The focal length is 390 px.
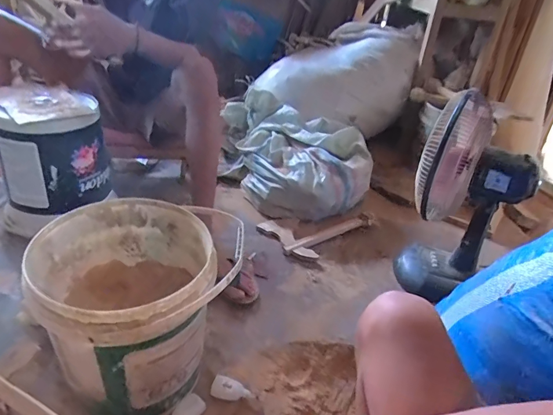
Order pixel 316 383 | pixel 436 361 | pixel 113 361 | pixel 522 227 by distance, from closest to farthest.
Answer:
pixel 436 361
pixel 113 361
pixel 316 383
pixel 522 227

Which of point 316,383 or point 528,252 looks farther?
point 316,383

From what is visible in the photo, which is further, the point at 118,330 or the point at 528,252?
the point at 528,252

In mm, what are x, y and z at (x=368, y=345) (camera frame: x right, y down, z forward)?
(111, 167, 473)

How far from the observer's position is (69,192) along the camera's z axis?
42.24 inches

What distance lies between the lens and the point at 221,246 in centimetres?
116.5

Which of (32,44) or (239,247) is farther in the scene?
(32,44)

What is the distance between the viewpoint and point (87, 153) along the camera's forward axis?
1.06 meters

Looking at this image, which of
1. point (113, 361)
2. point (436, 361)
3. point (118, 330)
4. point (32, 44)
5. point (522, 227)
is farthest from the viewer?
point (522, 227)

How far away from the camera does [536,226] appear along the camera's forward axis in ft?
5.26

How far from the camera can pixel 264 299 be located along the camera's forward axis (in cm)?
104.5

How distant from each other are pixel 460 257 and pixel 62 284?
0.99 metres

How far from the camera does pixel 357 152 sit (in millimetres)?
1485

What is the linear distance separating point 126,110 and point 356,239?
0.88m

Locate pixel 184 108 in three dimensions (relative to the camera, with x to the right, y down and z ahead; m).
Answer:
(-0.238, -0.256, 1.007)

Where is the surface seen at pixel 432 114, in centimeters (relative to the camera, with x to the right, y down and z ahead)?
(58.3, -34.7, 145.9)

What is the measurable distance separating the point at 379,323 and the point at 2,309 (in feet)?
2.91

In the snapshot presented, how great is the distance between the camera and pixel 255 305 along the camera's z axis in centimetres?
102.4

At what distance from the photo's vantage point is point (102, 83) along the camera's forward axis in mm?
1272

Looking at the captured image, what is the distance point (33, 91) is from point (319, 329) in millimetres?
1002

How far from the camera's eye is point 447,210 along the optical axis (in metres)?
1.07

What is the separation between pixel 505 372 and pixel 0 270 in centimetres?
115.2

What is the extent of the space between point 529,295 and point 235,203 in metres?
1.00
